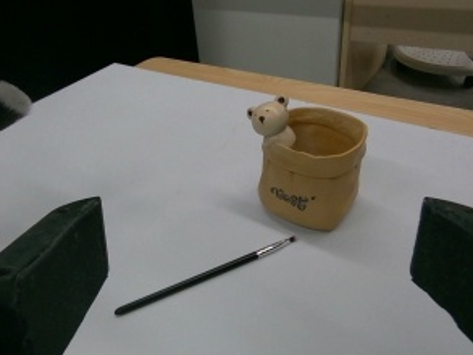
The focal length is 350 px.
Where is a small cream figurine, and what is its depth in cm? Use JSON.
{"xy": [268, 115], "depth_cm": 24.8}
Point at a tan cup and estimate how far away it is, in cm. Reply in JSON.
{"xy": [312, 170], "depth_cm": 24.9}
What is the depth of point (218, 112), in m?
0.470
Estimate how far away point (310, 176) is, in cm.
25.4
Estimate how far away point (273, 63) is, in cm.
164.2
